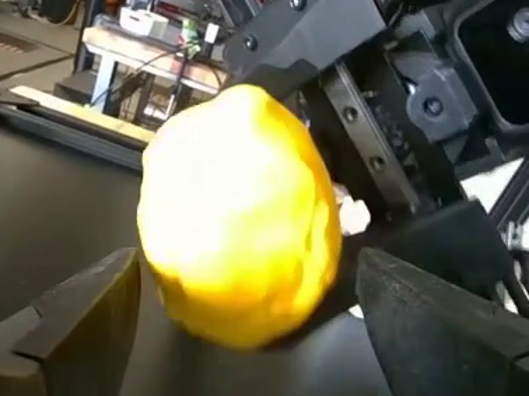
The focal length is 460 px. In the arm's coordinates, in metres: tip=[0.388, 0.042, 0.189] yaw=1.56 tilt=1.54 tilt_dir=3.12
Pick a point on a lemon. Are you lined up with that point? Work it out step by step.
Lemon: pixel (240, 217)
Spot straight below the gripper: (254, 271)
Error right in the image ≈ -0.009 m
Error up in the image ≈ -0.004 m
Image right, in the arm's axes = (cos(yaw), sin(yaw)) = (cos(1.56), sin(1.56)) = (0.011, 1.000)
Image up, in the arm's axes = (-sin(yaw), cos(yaw)) = (-1.000, 0.011)
Move = error right · image right + error up · image up = -0.009 · (0.011, 1.000) + (-0.004) · (-1.000, 0.011) = (0.004, -0.009) m
Goal = tip + move = (0.388, 0.042) + (0.004, -0.009) = (0.392, 0.033) m
Distance to move = √(0.004² + (-0.009)²) = 0.010 m
Lined up (within 0.02 m)? 0.010 < 0.02, so yes
